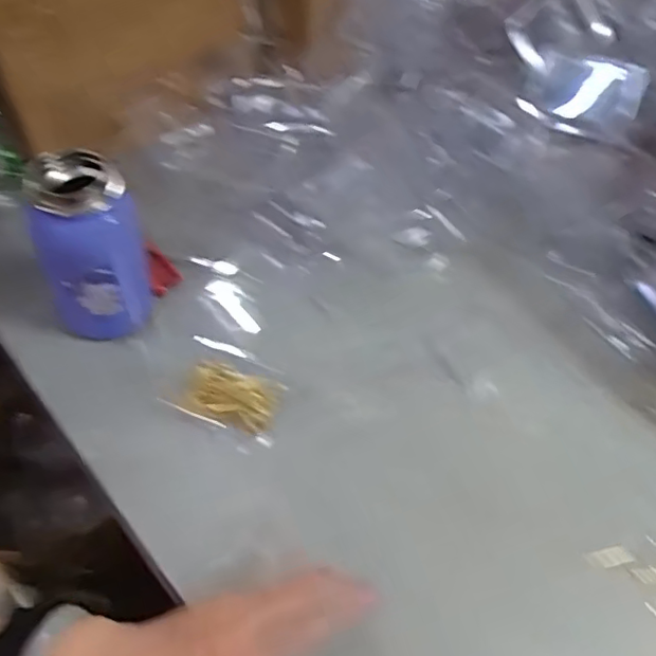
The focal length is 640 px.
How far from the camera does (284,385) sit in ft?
1.686

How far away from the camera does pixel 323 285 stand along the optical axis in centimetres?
59.5

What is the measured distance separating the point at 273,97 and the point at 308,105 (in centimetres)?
4.0

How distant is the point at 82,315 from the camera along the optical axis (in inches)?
20.45

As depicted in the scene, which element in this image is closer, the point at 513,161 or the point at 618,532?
the point at 618,532

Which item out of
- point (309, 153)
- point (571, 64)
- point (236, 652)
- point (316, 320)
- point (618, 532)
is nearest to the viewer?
point (236, 652)

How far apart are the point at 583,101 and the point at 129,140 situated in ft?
1.684

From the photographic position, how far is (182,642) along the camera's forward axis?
354 mm

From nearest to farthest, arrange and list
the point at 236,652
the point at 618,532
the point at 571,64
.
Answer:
the point at 236,652 → the point at 618,532 → the point at 571,64

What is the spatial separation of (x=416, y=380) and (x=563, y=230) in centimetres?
22.8

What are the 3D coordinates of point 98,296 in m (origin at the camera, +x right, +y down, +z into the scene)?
(-0.174, -0.024, 0.485)

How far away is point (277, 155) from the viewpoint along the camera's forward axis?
0.621 metres

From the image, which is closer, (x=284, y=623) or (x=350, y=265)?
(x=284, y=623)

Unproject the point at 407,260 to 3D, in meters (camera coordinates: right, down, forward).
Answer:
(0.078, -0.065, 0.621)

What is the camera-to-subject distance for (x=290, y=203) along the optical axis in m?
0.619

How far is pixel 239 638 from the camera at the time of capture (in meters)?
0.348

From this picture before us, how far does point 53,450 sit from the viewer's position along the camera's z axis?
0.810 meters

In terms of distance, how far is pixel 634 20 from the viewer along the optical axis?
66.4cm

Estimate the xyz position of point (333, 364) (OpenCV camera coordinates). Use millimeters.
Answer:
(5, 31, 536)

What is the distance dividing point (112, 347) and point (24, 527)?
353 millimetres

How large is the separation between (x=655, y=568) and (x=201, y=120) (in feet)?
1.868

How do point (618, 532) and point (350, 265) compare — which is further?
point (350, 265)

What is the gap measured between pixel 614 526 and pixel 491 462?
94 mm
